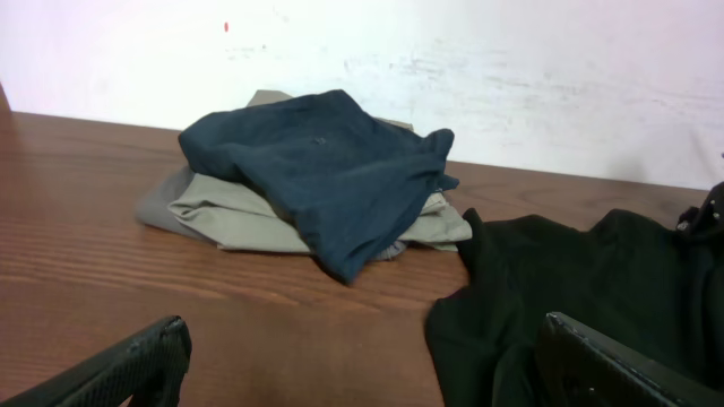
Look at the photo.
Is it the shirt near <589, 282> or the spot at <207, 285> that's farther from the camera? Comparing how far the shirt near <589, 282> and the spot at <207, 285> are from the camera, the farther is the shirt near <589, 282>.
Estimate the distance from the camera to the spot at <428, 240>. The spot at <428, 240> is at a depth of 0.376 metres.
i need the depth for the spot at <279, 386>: In this image, the depth of the spot at <279, 386> is roughly 0.252 metres.
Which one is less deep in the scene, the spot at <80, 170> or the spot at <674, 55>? Of the two, the spot at <80, 170> and the spot at <674, 55>, the one nearest the camera is the spot at <80, 170>.
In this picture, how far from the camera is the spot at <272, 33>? In camera coordinates, the spot at <272, 33> has a depth of 0.516 metres.
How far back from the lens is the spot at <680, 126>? Seen from the camera, the spot at <680, 126> lies at a depth of 0.583 metres.
